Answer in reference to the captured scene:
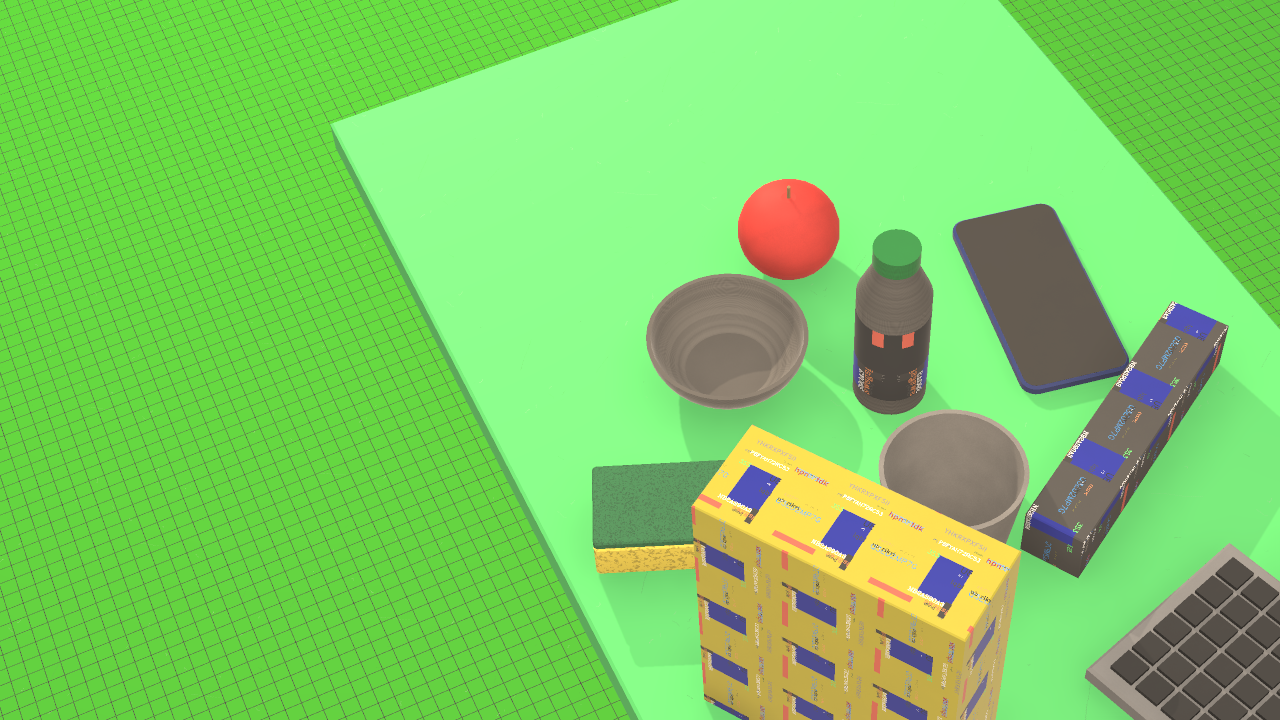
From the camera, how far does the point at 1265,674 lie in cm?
122.9

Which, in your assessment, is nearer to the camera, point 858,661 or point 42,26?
point 858,661

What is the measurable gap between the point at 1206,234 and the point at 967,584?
1532 mm

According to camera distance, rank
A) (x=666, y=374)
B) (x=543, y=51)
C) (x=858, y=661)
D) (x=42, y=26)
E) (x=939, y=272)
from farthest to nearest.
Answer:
(x=42, y=26)
(x=543, y=51)
(x=939, y=272)
(x=666, y=374)
(x=858, y=661)

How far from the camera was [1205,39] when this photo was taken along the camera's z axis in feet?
8.81

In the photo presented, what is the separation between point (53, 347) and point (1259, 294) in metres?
1.40

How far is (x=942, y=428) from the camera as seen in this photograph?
1261 millimetres

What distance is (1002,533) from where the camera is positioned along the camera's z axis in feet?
4.02

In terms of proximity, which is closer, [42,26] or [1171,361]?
[1171,361]

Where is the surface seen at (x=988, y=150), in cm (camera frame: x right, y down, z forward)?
(25.2, -15.1, 152.4)

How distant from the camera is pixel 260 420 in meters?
2.39

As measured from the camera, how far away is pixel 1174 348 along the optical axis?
4.435ft

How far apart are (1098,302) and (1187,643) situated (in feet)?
0.89

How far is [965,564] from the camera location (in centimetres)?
106.6

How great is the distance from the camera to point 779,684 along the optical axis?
1.19 meters

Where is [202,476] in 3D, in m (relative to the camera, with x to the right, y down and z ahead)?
(-0.487, 0.130, 2.347)

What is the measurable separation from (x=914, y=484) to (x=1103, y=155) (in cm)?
35.8

